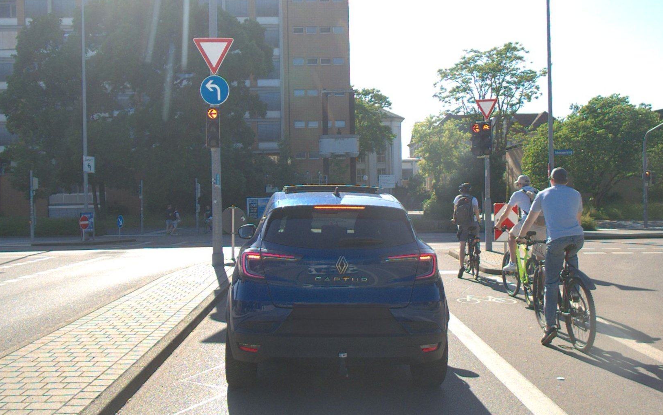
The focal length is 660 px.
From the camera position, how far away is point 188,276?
11562mm

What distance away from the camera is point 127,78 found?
4902 centimetres

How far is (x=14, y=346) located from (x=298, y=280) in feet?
12.2

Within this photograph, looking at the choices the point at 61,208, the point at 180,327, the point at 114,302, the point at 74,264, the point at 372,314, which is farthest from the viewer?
the point at 61,208

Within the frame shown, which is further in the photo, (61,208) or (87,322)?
(61,208)

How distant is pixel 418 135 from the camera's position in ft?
256

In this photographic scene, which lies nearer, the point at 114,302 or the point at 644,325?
the point at 644,325

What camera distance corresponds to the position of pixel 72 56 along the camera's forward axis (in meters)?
49.6

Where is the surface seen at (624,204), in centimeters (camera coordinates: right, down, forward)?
(2091, -21, 4695)

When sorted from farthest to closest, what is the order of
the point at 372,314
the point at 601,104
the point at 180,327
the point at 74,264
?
the point at 601,104, the point at 74,264, the point at 180,327, the point at 372,314

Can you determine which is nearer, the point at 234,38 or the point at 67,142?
the point at 234,38

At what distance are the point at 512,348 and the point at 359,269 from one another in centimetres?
280

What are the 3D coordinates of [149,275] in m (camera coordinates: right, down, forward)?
(-3.65, 1.31, 13.27)

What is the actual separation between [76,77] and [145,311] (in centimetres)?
4564

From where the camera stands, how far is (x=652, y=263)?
14628 mm

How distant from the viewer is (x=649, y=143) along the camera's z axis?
150 ft

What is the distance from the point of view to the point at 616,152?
41117mm

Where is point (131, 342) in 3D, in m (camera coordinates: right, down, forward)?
(-1.95, 1.26, 6.45)

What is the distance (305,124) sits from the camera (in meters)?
79.5

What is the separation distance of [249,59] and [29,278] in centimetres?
4286

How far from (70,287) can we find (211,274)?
2.45m

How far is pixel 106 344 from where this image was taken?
21.0 ft

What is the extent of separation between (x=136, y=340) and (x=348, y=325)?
8.35 ft
